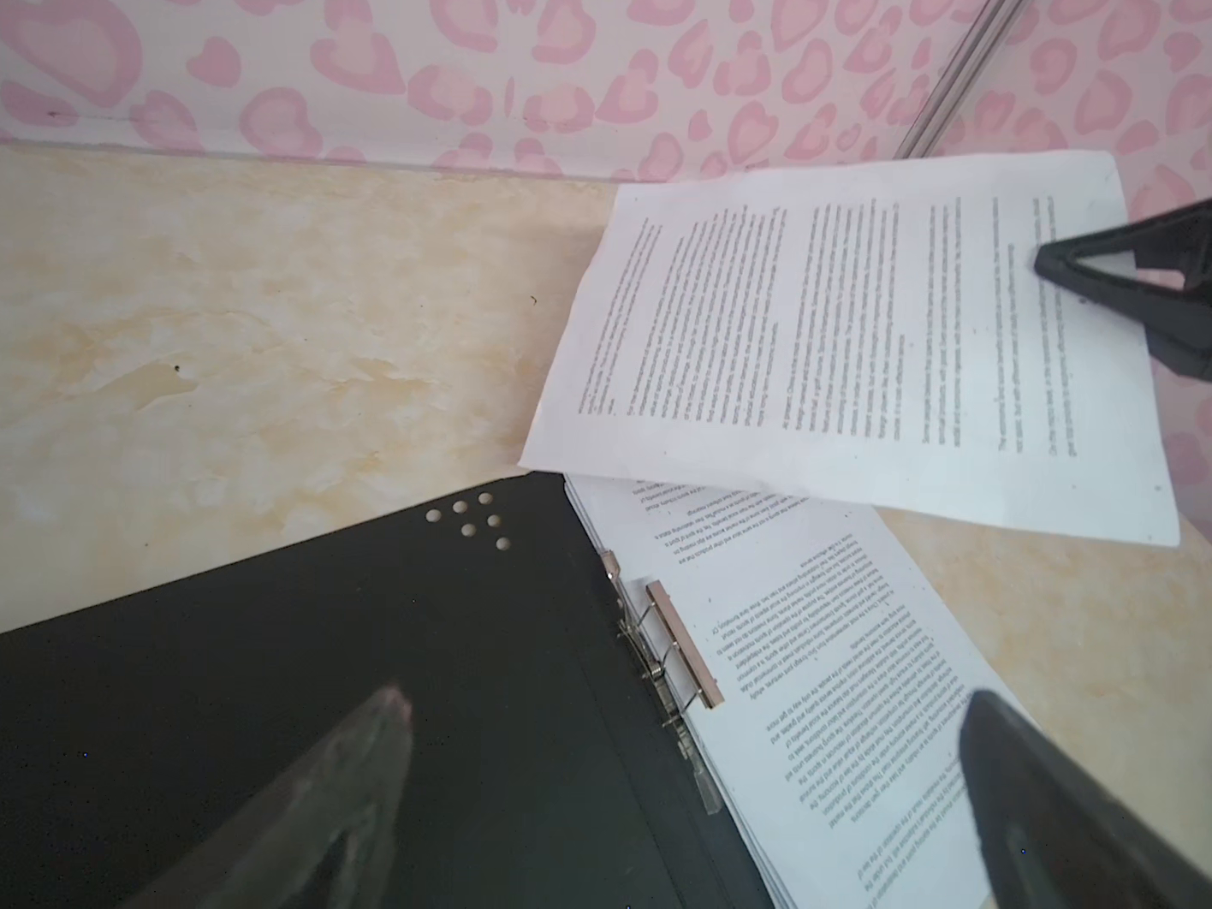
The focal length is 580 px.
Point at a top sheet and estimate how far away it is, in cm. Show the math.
Location: (822, 336)
Edge pixels: (582, 281), (1146, 351)
Size in the image = √((1146 − 582)² + (351 − 281)²) = 568 px
Actual size ≈ 31.5 cm
Distance from the camera = focal length × actual size / size in the image = 580 × 31.5 / 568 = 32.2 cm
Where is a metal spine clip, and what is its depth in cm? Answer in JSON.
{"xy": [651, 661], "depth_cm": 31.8}
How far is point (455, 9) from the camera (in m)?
0.490
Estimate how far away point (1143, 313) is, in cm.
25.2
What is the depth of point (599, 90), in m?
0.596
